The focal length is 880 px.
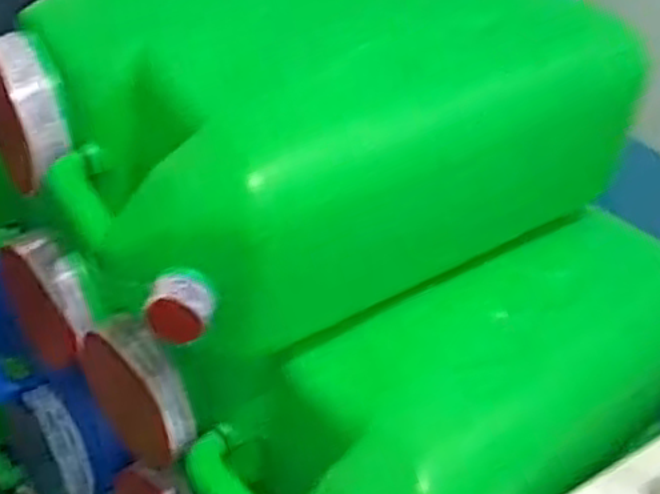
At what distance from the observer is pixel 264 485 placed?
2.276ft

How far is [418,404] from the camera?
2.073 feet

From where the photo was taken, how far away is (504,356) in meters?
0.662

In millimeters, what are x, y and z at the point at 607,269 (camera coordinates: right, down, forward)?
(212, 17, 696)

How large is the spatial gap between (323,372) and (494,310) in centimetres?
13.9

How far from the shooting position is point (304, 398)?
62.5cm

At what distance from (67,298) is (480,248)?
0.330m

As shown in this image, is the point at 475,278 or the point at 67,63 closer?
the point at 67,63

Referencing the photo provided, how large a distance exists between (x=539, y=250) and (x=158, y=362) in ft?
0.992

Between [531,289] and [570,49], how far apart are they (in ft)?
0.589

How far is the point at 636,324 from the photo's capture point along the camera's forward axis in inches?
27.12

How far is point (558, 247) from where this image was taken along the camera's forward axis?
701mm

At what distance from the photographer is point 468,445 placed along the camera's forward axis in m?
0.632

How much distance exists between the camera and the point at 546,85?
64.9cm

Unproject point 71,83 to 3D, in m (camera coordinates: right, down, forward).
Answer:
(-0.184, -0.117, 0.614)

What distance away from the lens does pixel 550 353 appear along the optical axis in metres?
0.673

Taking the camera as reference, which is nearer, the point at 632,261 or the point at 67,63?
the point at 67,63

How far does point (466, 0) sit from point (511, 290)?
0.717 ft

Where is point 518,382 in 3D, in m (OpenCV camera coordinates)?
(0.137, 0.099, 0.662)

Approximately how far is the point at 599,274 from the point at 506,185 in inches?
4.05
